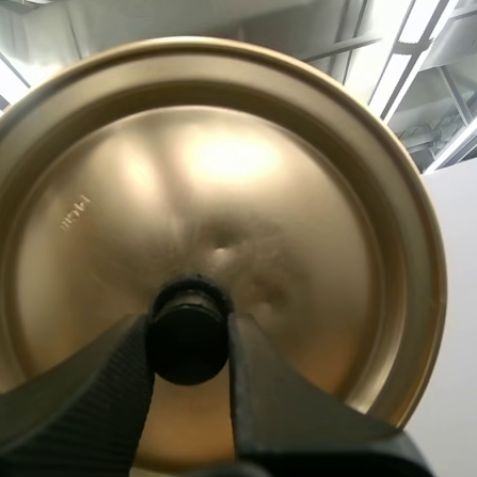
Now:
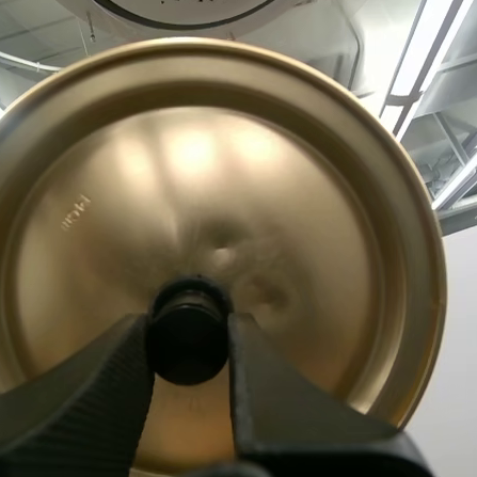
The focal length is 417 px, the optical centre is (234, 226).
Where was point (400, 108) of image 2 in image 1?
[407, 57]
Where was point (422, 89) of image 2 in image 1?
[432, 36]
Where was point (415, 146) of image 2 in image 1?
[418, 103]
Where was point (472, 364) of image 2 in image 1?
out of view
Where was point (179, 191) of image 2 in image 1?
moved
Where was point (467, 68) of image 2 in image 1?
out of view
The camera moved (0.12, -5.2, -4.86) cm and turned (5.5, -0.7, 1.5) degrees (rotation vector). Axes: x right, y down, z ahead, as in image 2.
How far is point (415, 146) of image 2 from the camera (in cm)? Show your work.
Same point in image 1: (418, 103)
Lens distortion: small
Without the rotation = (418, 103) rotated by (-5.5, 0.7, -1.5) degrees = (417, 140)
Disparity in y = 140 - 146 = -6 px, too small to triangulate
Depth ≈ 416.5 cm
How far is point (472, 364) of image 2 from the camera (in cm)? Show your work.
Same point in image 1: out of view, so can't triangulate
Depth ≈ 44.0 cm
